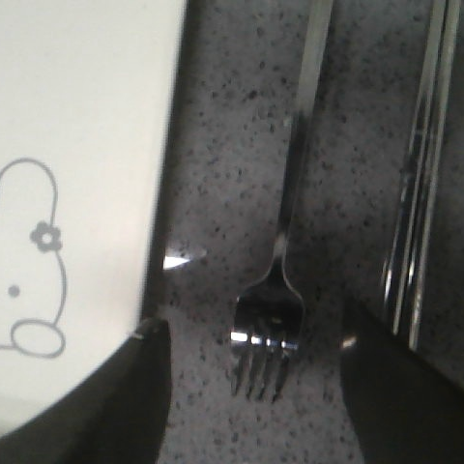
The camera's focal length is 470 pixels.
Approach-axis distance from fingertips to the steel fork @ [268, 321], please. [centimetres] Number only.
5.4
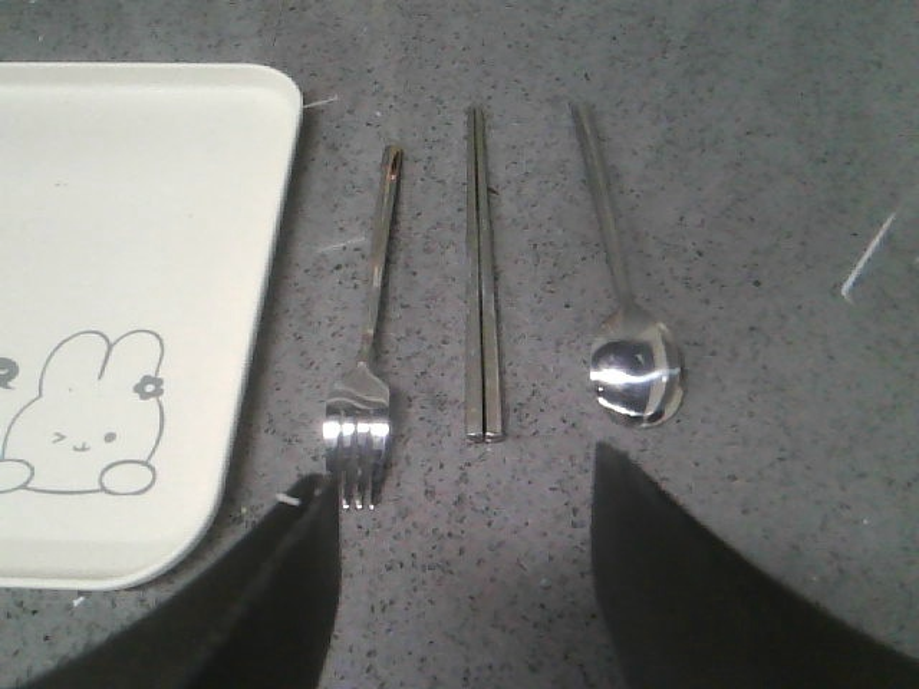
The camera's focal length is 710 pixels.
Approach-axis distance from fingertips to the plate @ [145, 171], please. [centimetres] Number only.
25.4
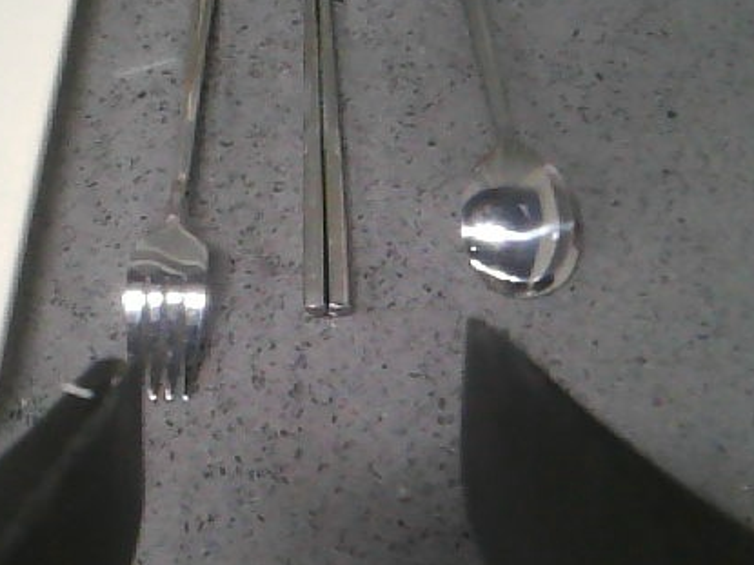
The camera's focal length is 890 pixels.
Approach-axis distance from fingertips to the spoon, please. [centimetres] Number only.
16.6
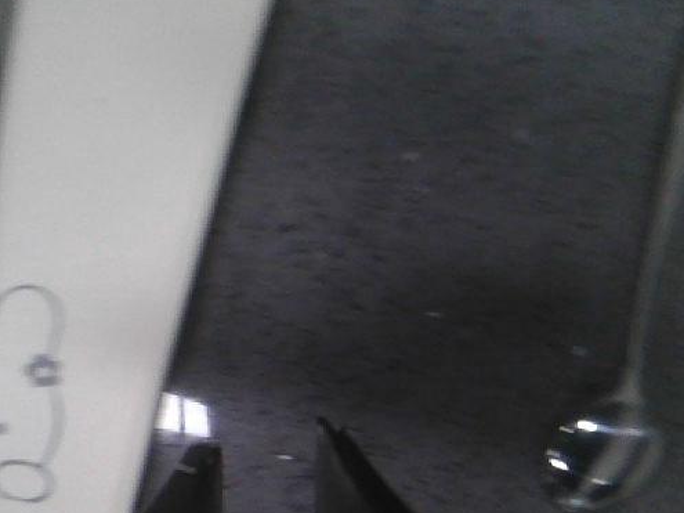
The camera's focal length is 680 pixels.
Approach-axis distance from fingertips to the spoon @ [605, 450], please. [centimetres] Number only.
10.8
